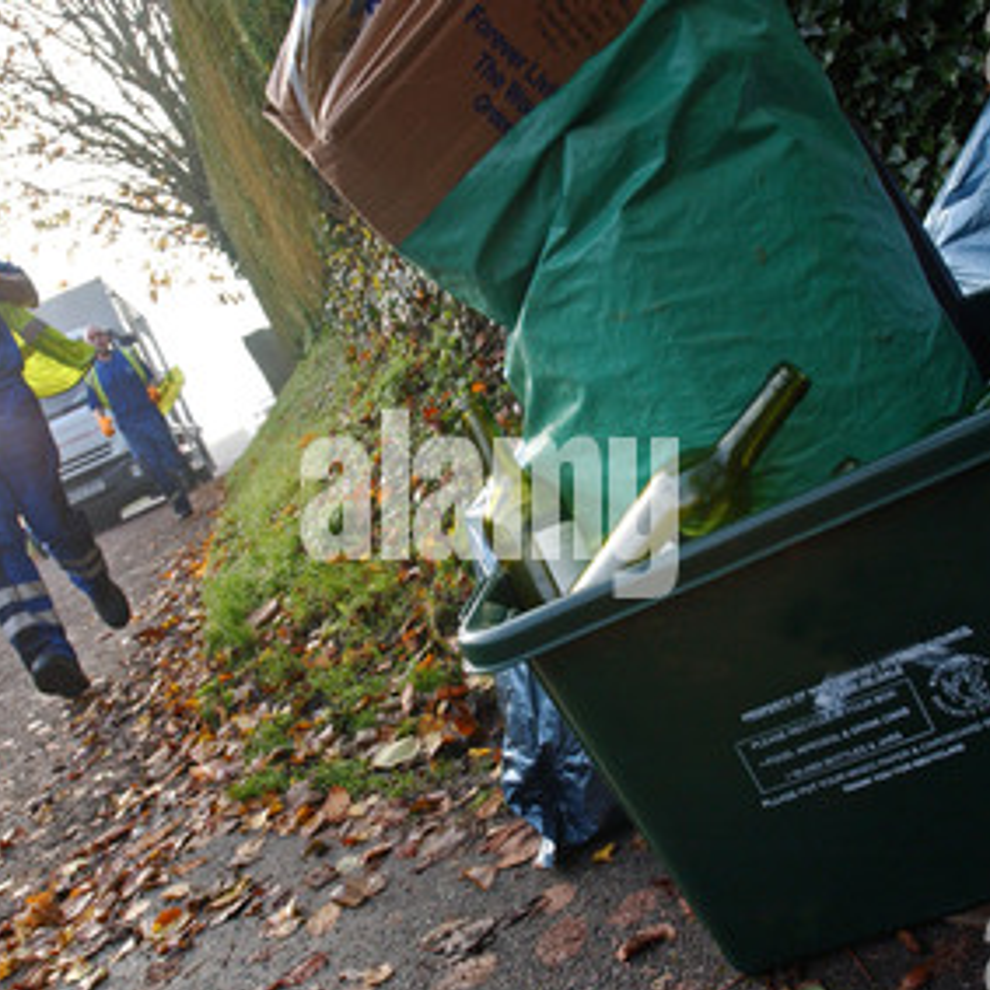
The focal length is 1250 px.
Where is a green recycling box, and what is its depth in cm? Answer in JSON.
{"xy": [911, 673], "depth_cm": 108.6}
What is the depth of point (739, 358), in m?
1.179
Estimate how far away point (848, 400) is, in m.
1.161
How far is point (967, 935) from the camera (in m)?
1.204
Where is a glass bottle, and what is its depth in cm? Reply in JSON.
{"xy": [697, 484], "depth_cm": 116.3}
